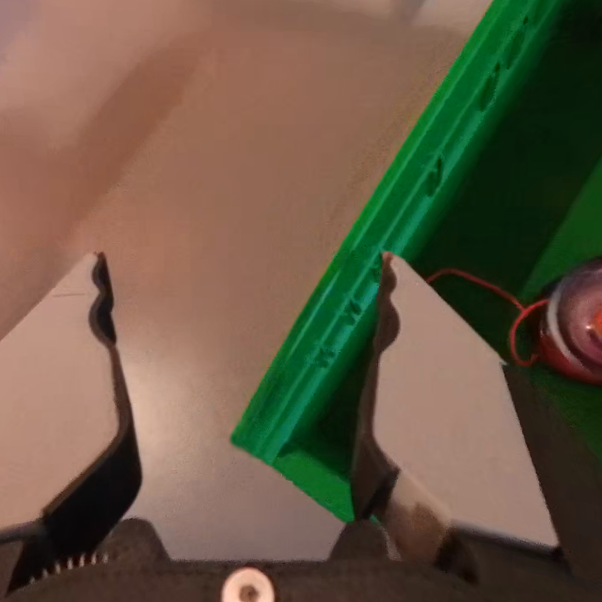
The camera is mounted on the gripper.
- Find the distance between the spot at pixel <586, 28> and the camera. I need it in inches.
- 10 inches
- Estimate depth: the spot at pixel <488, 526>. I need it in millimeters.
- 66 millimeters
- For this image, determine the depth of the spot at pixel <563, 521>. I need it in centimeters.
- 7 centimeters
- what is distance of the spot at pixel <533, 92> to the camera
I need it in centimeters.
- 26 centimeters
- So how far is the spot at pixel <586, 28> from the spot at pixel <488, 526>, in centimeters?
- 29 centimeters
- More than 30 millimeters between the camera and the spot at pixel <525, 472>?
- yes
